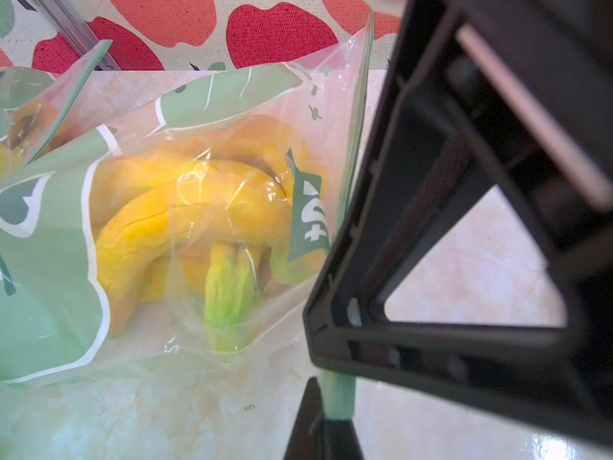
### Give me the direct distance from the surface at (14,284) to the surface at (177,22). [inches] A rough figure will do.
17 in

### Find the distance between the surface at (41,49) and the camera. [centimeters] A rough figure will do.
50 cm

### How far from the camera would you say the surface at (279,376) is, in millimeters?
213 mm

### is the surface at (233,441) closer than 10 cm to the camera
no

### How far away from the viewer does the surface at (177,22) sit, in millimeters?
460 mm

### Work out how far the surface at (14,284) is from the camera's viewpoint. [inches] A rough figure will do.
7 in

